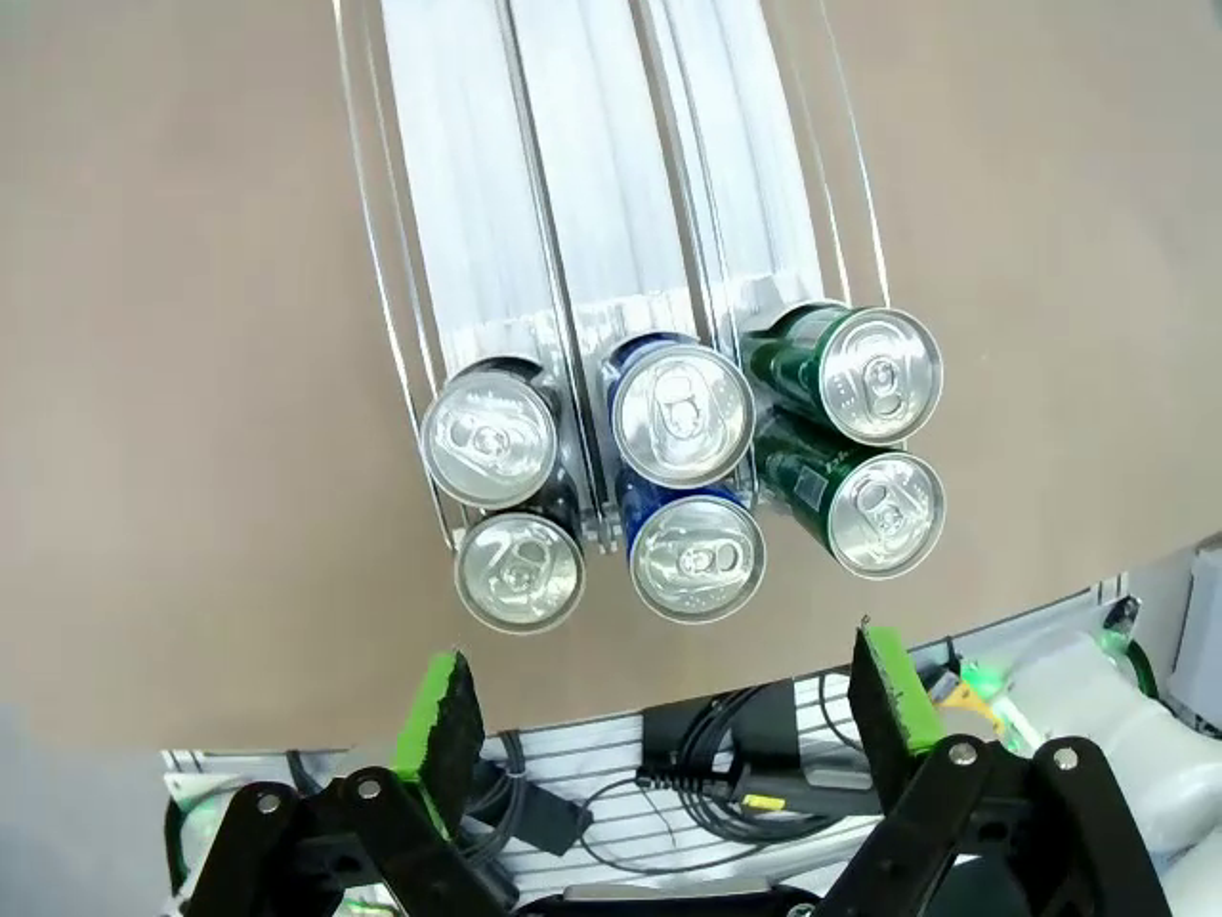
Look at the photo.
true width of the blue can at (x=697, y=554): 5 cm
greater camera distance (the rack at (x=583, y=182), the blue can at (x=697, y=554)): the rack
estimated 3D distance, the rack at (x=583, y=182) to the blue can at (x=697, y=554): 21 cm
